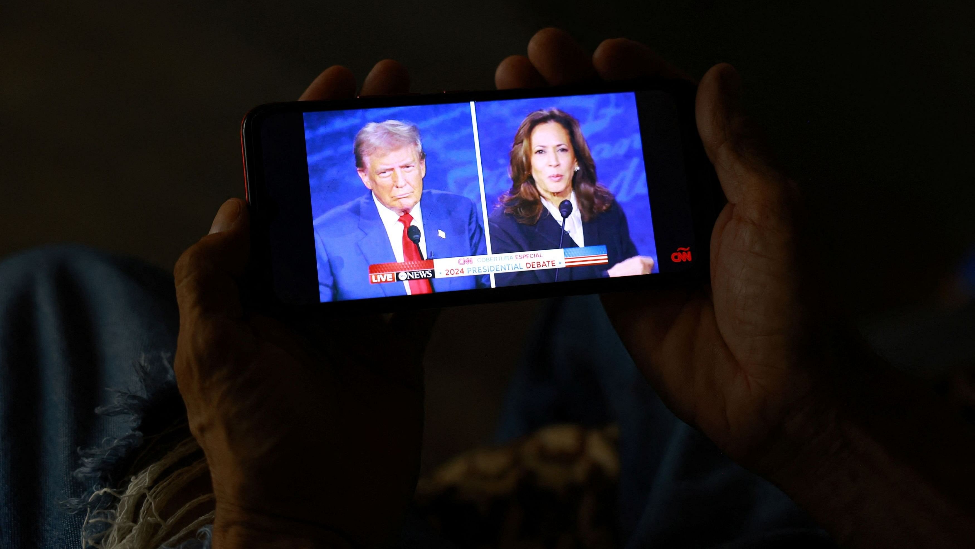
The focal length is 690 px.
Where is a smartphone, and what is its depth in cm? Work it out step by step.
Position in the image: (475, 197)
Opposite edges: (253, 209), (717, 181)
Apparent size = √((717 - 253)² + (209 - 181)²) = 465 px
Actual size ≈ 16.0 cm
Depth = focal length × actual size / apparent size = 690 × 16.0 / 465 = 23.7 cm
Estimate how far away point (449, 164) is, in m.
0.24
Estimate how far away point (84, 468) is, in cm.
23.9
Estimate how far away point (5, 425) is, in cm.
25.0
